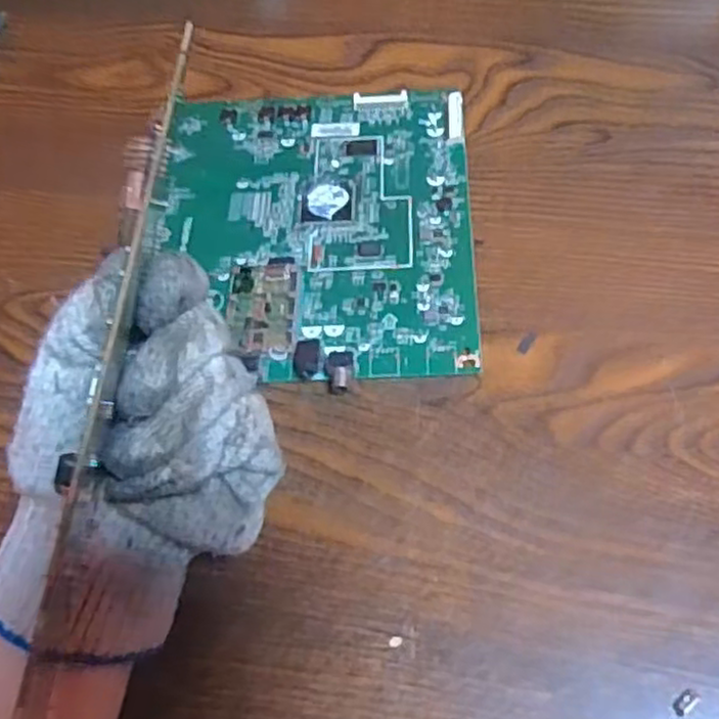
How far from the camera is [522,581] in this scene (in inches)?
11.99

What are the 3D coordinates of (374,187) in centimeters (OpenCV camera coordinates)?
(0.9, -9.5, 39.7)

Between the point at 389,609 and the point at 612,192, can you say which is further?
the point at 612,192

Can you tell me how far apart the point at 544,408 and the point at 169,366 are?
179 mm

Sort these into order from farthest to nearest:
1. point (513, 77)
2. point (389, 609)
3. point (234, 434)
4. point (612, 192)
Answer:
point (513, 77), point (612, 192), point (389, 609), point (234, 434)

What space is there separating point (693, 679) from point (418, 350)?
174 millimetres

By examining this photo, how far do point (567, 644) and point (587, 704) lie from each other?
21 millimetres

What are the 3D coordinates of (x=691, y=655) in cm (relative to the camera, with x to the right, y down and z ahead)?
(12.8, 11.2, 28.3)

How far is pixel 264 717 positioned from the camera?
0.296 meters

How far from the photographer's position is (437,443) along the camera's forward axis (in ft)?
1.095

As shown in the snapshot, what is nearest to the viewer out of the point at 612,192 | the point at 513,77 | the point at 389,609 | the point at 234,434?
the point at 234,434

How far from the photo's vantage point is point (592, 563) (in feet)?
0.995

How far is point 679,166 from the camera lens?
1.270ft

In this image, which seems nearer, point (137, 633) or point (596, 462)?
point (137, 633)

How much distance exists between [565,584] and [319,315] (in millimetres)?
165

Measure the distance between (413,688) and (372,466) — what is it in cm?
8.9

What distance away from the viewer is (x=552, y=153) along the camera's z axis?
40.1cm

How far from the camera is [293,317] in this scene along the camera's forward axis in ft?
1.188

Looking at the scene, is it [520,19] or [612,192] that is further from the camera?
[520,19]

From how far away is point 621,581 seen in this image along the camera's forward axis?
11.76 inches

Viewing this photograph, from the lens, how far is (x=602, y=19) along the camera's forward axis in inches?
17.58

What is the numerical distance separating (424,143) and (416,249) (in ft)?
0.243

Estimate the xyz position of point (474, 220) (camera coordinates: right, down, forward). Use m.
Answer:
(0.062, -0.075, 0.383)
